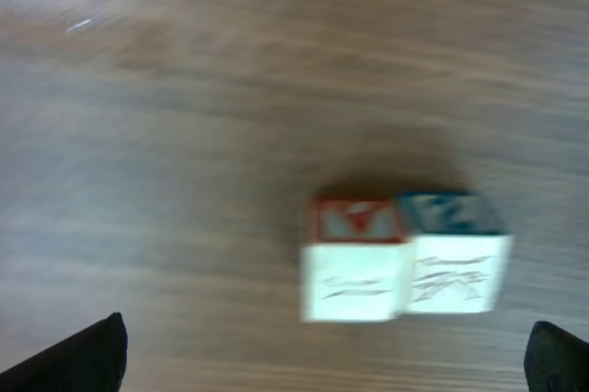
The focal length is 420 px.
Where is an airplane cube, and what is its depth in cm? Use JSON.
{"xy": [462, 241], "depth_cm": 12.4}
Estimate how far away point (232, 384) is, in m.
0.190
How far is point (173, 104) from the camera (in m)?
0.131
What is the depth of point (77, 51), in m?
0.123
